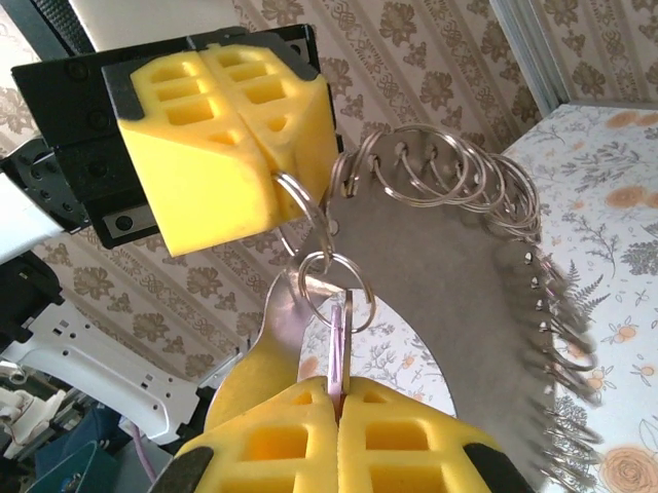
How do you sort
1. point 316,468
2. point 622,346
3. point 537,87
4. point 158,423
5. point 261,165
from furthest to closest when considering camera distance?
point 537,87, point 158,423, point 622,346, point 261,165, point 316,468

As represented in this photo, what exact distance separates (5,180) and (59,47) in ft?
0.32

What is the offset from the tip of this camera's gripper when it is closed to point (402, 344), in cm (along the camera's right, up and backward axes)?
(9.5, -9.9, -45.6)

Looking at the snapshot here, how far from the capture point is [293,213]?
0.09 meters

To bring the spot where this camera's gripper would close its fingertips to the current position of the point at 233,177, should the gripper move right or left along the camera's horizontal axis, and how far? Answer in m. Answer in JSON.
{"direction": "left", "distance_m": 0.021}

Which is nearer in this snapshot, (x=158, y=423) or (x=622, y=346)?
(x=622, y=346)

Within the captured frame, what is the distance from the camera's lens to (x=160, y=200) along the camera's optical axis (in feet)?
0.30

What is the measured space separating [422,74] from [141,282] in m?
0.64

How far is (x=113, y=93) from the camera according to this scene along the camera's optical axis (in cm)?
9.7

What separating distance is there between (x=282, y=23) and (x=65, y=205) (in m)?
0.53

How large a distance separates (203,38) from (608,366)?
418mm

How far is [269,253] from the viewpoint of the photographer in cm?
78.1

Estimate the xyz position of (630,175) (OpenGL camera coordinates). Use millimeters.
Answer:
(383, 91, -509)

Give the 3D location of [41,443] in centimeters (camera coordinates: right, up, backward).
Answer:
(-84.5, -57.4, -115.6)

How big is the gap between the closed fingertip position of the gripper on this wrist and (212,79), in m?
0.08

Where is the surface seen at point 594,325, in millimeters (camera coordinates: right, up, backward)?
(265, -80, -400)

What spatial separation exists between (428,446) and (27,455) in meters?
1.54

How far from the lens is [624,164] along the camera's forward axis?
52.8 centimetres

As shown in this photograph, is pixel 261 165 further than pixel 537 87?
No

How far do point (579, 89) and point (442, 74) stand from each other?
0.25 metres

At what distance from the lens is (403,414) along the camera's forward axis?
7.2 cm

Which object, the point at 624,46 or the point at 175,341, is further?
the point at 175,341

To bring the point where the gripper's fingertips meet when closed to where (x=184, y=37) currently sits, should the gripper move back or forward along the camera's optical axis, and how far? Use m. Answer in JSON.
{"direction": "forward", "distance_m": 0.038}

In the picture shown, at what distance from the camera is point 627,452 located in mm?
312

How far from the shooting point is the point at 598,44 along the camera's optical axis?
624 millimetres

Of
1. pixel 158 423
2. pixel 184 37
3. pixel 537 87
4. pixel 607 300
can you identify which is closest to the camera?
pixel 184 37

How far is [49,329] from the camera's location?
39.7cm
